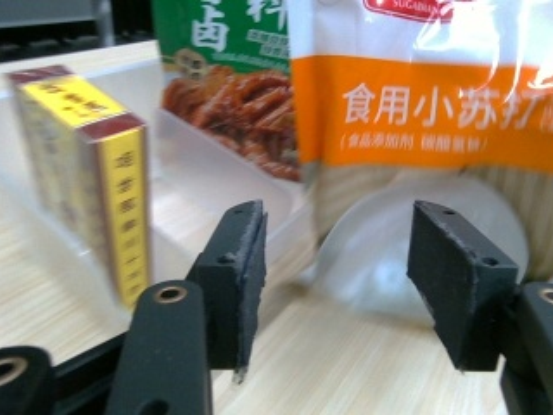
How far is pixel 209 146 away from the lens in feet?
0.847

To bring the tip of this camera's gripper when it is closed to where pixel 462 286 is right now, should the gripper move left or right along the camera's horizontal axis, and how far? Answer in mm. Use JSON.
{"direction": "right", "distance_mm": 19}

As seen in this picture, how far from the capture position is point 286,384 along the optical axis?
0.205 m

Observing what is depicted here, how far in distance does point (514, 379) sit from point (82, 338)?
0.208 metres

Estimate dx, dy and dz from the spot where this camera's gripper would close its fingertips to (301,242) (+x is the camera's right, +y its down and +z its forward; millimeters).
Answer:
(1, 21, 175)

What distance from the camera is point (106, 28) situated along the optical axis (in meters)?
1.591

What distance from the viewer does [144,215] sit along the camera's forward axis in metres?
0.172

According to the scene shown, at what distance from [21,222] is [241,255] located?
16.1 centimetres

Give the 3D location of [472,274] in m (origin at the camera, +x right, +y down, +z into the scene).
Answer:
(0.039, 0.013, 0.071)

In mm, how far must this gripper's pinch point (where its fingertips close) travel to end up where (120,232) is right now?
103

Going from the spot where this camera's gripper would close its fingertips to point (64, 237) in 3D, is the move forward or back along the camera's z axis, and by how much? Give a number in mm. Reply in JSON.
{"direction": "forward", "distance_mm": 33}

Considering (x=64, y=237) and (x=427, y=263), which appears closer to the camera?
(x=427, y=263)

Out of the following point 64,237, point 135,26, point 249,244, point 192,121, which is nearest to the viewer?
point 249,244

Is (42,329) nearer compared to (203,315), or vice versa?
(203,315)

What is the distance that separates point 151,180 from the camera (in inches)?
12.03

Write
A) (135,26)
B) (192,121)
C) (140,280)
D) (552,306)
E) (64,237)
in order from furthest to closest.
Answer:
(135,26)
(192,121)
(140,280)
(64,237)
(552,306)

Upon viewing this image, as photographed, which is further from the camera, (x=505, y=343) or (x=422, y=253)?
(x=422, y=253)

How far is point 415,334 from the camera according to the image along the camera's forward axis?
24.1cm

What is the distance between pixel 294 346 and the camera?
8.75 inches

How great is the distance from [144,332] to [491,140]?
0.430 ft

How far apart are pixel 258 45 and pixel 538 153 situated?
0.174 meters

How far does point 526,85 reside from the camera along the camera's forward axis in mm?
124

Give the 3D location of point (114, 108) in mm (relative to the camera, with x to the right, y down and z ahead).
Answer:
(-64, -39, 153)

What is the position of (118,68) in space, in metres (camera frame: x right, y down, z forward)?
(-0.105, -0.093, 0.256)

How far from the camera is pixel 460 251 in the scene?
76mm

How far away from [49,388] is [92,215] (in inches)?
4.61

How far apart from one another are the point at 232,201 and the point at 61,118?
13.9cm
